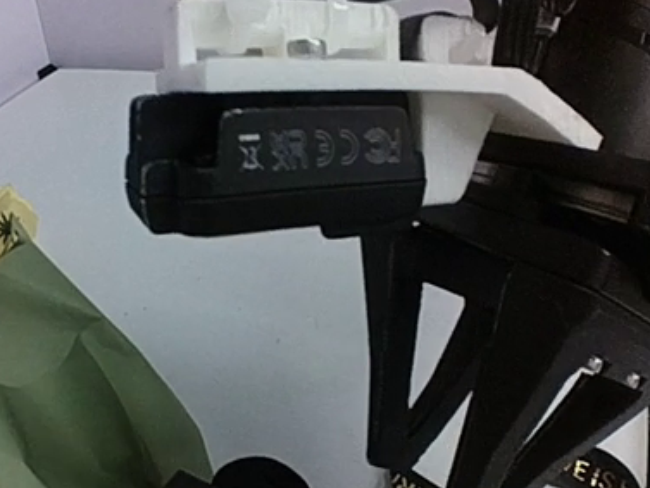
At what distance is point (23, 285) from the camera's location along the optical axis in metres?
0.27

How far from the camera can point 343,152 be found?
9.7cm

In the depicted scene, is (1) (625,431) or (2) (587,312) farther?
(1) (625,431)

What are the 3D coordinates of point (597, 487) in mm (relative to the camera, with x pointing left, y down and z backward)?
(-140, 116, -256)

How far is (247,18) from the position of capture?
0.09 m

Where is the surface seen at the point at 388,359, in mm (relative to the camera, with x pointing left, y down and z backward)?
(-19, 33, -166)

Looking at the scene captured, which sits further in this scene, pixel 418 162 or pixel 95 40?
pixel 95 40

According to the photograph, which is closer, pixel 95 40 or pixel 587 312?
pixel 587 312

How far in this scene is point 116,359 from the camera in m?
0.25

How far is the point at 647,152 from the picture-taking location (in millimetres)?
127

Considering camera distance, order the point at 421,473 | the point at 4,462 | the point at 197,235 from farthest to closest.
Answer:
the point at 421,473, the point at 4,462, the point at 197,235

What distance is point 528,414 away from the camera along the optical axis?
12.0 centimetres

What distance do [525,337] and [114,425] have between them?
7.07 inches

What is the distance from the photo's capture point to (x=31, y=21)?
70.8 cm

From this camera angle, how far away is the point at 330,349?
334 mm

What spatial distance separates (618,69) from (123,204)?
404 millimetres

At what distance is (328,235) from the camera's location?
0.352 ft

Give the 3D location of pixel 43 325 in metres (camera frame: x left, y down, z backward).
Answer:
(0.135, 0.038, -0.258)

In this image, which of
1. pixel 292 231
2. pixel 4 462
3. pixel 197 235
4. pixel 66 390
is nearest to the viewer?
pixel 197 235

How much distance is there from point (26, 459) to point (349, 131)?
0.18 metres

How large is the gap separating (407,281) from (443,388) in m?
0.04

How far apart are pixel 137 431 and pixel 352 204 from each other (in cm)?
17.0

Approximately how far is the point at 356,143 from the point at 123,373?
0.611 feet
